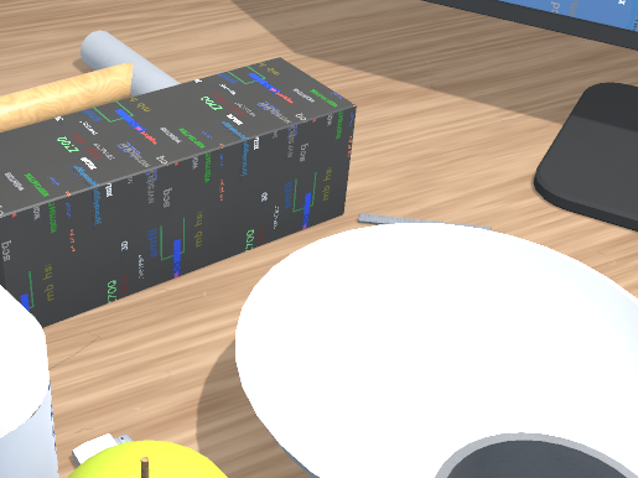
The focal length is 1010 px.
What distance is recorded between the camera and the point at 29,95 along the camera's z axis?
24.01 inches

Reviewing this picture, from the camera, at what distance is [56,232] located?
45.0 cm

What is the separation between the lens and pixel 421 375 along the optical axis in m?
0.466

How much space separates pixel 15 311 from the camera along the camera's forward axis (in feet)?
1.022

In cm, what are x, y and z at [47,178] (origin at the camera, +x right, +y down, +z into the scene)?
(-12.3, -2.7, 45.3)

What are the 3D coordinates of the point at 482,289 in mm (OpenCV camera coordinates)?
(78, 24, 491)

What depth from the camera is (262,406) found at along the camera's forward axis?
0.388 meters

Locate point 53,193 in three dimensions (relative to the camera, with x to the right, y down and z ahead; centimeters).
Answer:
(-11.8, -2.0, 44.3)

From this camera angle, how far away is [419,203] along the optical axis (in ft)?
1.941

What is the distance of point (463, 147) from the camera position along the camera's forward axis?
2.129 ft

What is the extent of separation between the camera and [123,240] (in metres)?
0.478

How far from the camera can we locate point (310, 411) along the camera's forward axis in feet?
1.418
